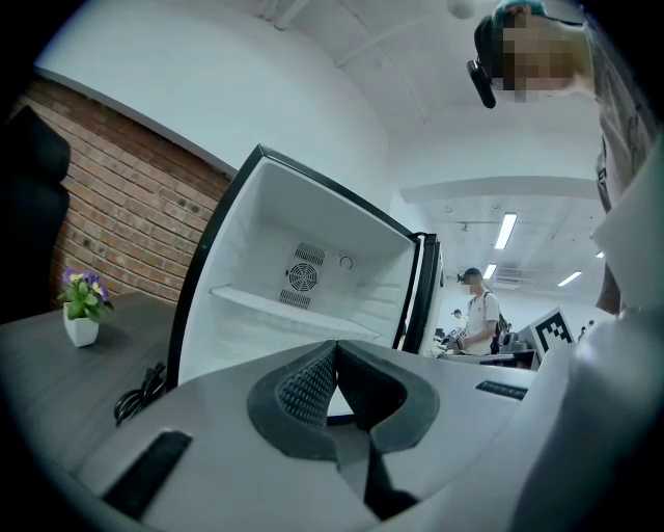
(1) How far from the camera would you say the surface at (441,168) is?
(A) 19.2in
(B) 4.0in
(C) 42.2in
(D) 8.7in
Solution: C
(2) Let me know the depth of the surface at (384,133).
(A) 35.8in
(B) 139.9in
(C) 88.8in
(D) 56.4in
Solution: D
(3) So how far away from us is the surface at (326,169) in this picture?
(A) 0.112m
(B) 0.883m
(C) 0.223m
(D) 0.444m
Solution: B
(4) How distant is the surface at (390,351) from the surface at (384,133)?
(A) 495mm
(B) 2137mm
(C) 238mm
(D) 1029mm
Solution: B
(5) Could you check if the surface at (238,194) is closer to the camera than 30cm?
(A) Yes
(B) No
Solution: A
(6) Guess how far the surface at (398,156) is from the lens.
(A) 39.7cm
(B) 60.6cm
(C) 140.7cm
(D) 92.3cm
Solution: C
